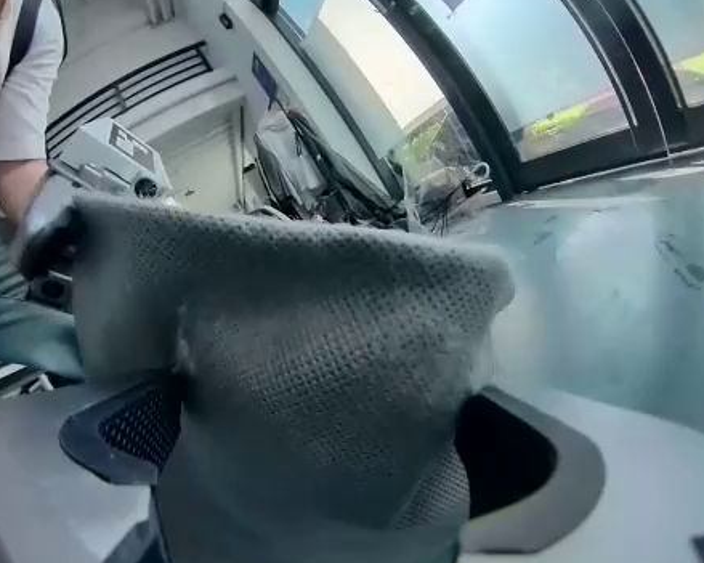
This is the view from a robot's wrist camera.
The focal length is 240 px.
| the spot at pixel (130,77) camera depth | 1.62 m |
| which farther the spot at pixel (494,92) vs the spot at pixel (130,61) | the spot at pixel (130,61) |
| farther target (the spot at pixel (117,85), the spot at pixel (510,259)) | the spot at pixel (117,85) |
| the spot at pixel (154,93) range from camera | 1.82 m |
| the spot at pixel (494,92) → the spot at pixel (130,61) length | 4.05 m |
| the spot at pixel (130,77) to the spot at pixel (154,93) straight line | 0.49 m |
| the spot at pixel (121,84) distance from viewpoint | 1.58 m |
